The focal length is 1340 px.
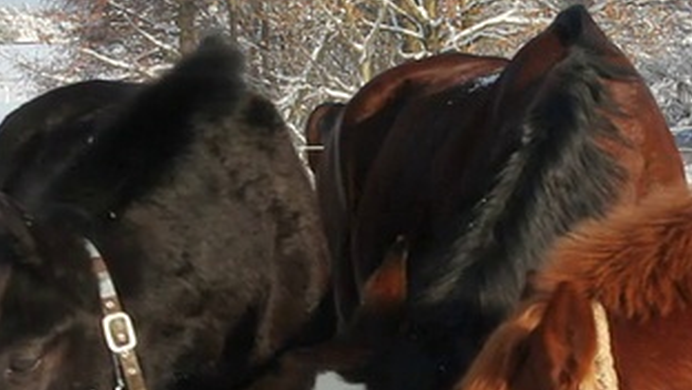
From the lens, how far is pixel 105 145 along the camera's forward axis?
406 cm

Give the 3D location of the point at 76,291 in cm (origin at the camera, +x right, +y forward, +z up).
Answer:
(-69, 351, -25)

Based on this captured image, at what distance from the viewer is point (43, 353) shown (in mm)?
3449

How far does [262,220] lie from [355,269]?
1.37 feet

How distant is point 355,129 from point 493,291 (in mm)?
2183

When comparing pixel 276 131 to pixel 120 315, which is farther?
pixel 276 131

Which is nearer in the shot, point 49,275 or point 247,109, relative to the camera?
point 49,275

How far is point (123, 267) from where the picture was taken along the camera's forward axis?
12.1 ft

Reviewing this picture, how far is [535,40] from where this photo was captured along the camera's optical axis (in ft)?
12.3

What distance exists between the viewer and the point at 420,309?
3.00m

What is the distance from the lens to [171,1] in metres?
18.5

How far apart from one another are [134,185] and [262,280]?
49 cm

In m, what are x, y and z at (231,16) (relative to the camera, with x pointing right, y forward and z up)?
(-1.43, 17.17, 2.25)

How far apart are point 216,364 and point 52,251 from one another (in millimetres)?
615

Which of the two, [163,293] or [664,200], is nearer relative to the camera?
[664,200]

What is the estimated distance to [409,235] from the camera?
387 centimetres

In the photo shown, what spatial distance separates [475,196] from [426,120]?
95 centimetres

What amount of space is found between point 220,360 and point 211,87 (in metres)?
0.88

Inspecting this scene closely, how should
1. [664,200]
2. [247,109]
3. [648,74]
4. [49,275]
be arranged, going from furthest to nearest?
1. [648,74]
2. [247,109]
3. [49,275]
4. [664,200]

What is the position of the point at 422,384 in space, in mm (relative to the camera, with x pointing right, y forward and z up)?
(173, 3013, -429)

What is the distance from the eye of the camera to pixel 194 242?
3.91 m

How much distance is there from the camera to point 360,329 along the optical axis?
3243 millimetres

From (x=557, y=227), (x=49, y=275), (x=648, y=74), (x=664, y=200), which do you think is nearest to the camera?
(x=664, y=200)
